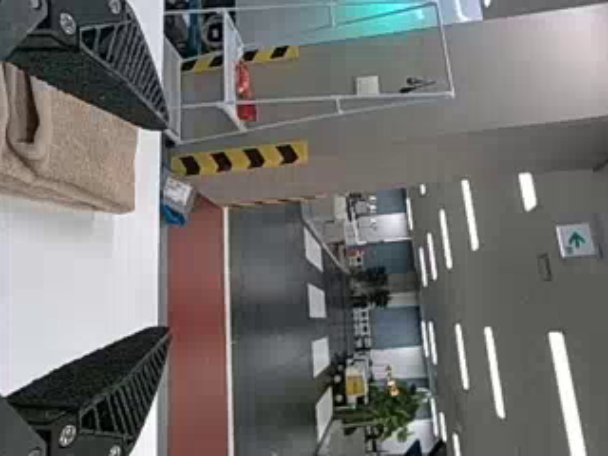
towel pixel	<78, 147>
